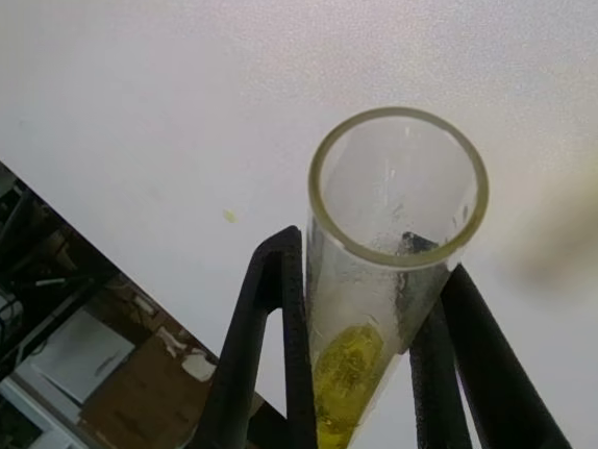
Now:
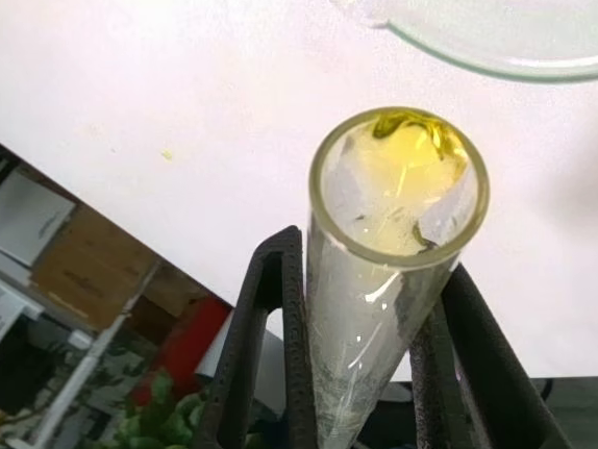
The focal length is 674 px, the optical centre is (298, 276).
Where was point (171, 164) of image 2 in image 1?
[231, 227]
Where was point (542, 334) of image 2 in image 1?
out of view
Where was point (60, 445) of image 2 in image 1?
out of view
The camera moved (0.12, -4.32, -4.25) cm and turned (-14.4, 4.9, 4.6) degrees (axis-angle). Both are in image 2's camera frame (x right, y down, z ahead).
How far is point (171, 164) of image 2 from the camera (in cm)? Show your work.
In image 1: (231, 227)
Lens distortion: small
Without the rotation = (231, 227) rotated by (14.4, -4.9, -4.6) degrees = (156, 56)
Disparity in y = 56 - 164 = -108 px
Pixels from centre = 56 - 276 = -220 px
Depth = (focal length * move down - pixels from centre * move ahead) / disparity = (674 * (-4.32) - (-220) * (-4.25)) / (-108) = (-2911.68 - 935) / (-108) = -3846.68 / (-108) = 35.6 cm
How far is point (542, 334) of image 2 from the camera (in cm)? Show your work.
In image 1: out of view, so can't triangulate
Depth: about 32.3 cm
